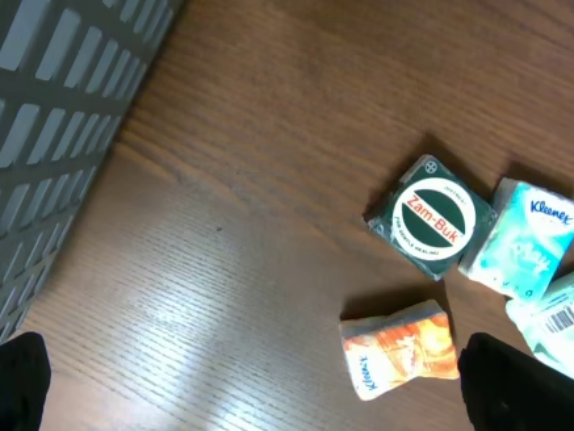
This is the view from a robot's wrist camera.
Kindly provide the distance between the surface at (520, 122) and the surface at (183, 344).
29.9 cm.

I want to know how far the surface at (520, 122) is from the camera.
31.5 cm.

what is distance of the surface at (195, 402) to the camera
33.7 cm.

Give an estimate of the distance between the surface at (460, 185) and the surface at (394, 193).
4.3 cm.

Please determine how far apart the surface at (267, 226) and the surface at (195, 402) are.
15.4 cm.

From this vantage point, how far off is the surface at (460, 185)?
29.5 cm.

